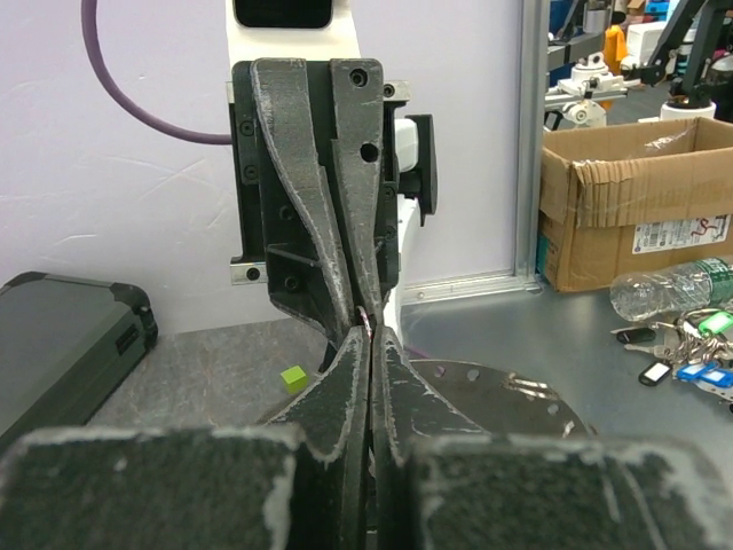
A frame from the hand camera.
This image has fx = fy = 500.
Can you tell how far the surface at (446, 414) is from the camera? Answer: 3.3 inches
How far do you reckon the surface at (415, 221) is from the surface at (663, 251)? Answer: 14.1 inches
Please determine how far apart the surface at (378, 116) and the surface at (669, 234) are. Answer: 23.7 inches
